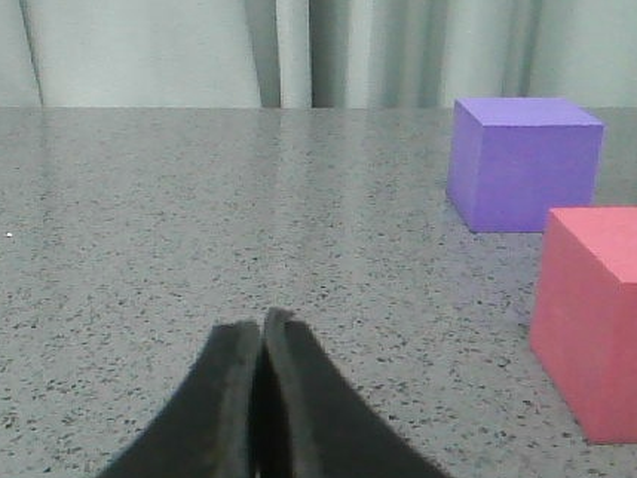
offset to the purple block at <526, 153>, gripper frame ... right 14.1 cm, then down 3.6 cm, then forward 26.2 cm
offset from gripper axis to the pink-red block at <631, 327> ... right 11.5 cm, then down 4.2 cm
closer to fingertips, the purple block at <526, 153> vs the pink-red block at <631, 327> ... the pink-red block
